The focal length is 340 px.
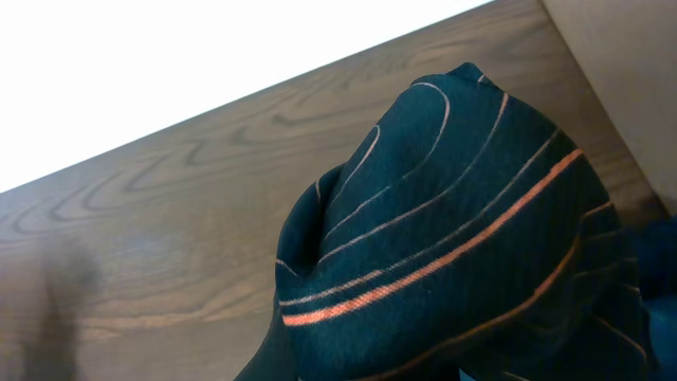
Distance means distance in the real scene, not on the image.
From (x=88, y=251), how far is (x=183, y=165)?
0.720ft

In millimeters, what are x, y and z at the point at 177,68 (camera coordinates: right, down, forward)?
(-239, -182, 515)

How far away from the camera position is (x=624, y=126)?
12.91 inches

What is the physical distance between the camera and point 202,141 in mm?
575

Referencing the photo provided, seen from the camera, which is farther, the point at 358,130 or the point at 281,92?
the point at 281,92

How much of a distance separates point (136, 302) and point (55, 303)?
18.5 centimetres

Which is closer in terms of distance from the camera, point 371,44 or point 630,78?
point 630,78

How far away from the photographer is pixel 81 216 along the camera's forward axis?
0.621 meters

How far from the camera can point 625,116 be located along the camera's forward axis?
32.3 centimetres

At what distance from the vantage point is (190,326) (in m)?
0.438

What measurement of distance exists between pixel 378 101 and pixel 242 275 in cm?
29.3

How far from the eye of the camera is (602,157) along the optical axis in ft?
1.101

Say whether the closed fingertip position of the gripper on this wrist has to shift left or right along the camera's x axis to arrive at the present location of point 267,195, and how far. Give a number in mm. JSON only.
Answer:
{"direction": "left", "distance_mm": 94}

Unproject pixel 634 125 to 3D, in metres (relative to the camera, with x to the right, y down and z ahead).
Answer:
(0.277, -0.059, 0.315)

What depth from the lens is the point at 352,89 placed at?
1.621 ft

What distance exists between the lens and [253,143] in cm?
52.7

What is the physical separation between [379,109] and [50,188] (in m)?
0.695

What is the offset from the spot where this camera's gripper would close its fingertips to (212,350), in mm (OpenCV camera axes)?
(-149, 162, 318)

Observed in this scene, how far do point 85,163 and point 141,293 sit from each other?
0.360m

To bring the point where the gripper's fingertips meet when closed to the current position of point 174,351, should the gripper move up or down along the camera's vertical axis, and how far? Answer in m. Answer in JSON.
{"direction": "down", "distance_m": 0.172}

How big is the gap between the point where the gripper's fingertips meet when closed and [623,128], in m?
0.379

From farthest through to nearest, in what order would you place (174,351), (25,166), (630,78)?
(25,166) → (174,351) → (630,78)

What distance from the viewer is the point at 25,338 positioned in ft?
1.792

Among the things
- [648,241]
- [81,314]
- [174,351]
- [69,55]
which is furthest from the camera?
[81,314]

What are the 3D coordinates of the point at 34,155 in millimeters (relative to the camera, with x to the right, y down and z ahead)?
(-578, -65, 652)

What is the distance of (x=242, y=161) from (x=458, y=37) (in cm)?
35.2

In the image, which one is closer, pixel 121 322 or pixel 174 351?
pixel 174 351
